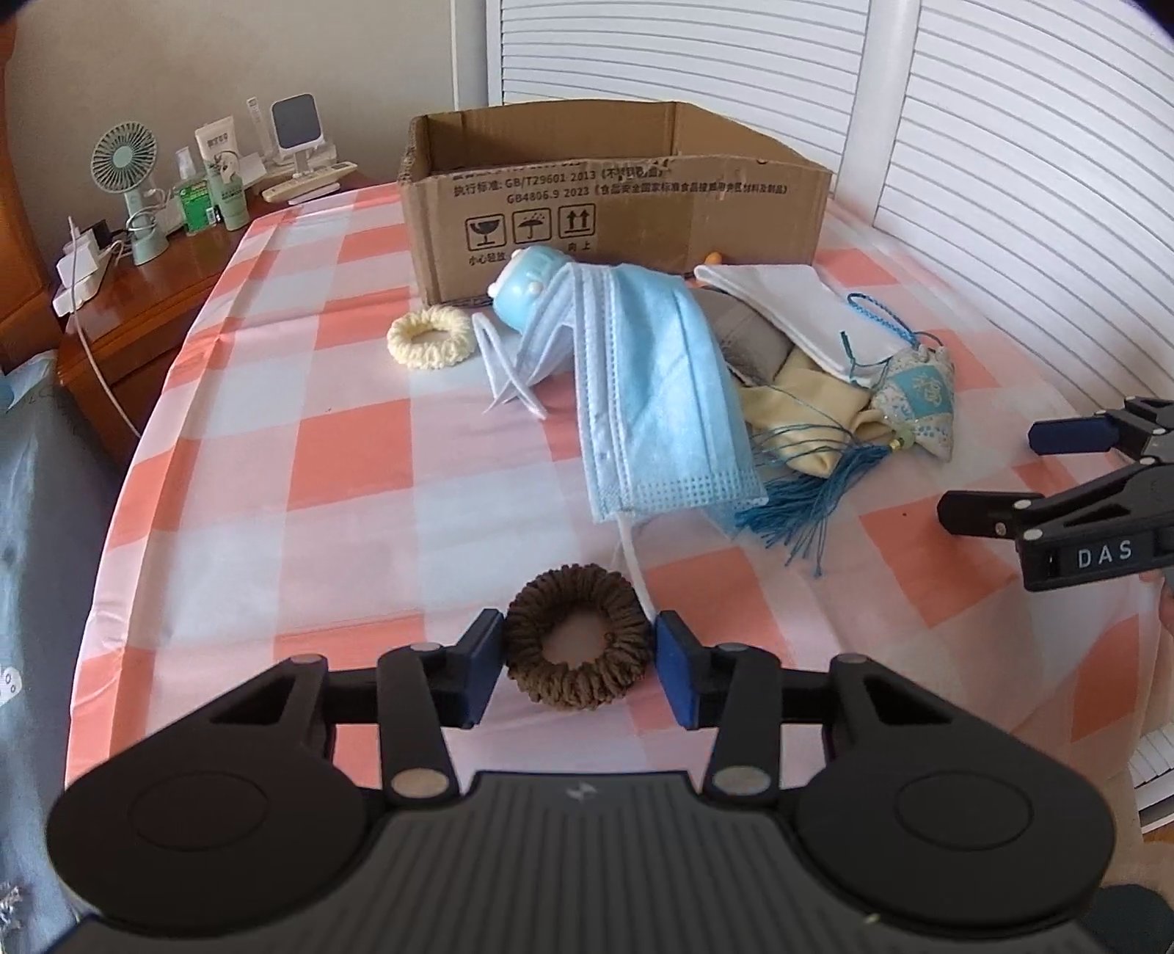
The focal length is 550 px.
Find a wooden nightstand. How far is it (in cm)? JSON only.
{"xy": [140, 316], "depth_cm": 42.2}
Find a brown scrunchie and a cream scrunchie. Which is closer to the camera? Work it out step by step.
Brown scrunchie: at (548, 597), depth ~ 14.9 cm
Cream scrunchie: at (446, 319), depth ~ 26.1 cm
Depths: 14.9 < 26.1
Closer: brown scrunchie
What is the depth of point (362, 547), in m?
0.19
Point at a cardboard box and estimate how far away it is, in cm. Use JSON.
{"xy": [662, 187], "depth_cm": 25.8}
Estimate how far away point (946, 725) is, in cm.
6.1
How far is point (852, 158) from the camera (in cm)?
42.2
